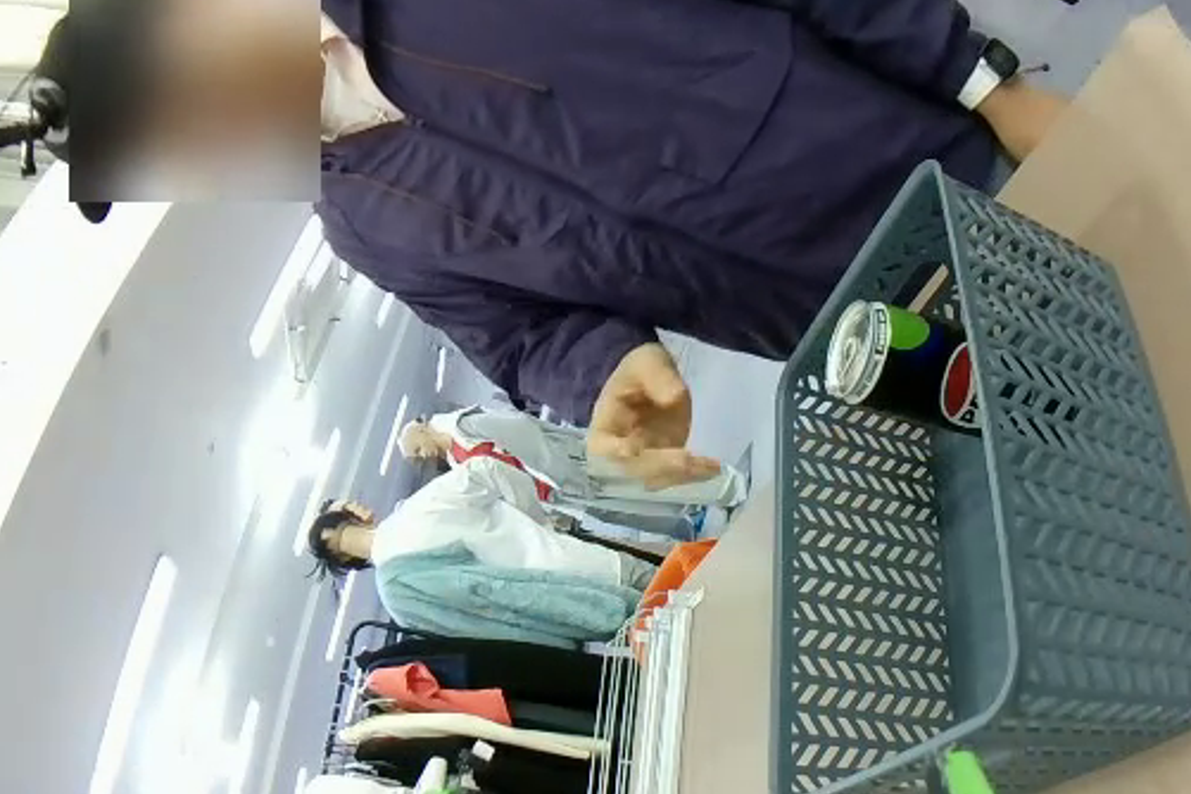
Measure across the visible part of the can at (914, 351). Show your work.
True span ≈ 6.5 cm
Endpoints: (898, 414), (924, 317)
Apparent span = sqrt((924 - 898)^2 + (414 - 317)^2) = 100 px
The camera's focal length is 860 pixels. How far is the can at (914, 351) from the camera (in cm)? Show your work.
Distance from the camera = focal length * true span / apparent span = 860 * 6.5 / 100 = 55.9 cm
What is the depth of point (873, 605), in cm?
53.3
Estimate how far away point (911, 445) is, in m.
0.602
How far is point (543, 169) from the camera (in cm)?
65.1
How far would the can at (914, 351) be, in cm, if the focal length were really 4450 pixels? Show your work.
Distance from the camera = focal length * true span / apparent span = 4450 * 6.5 / 100 = 289.2 cm
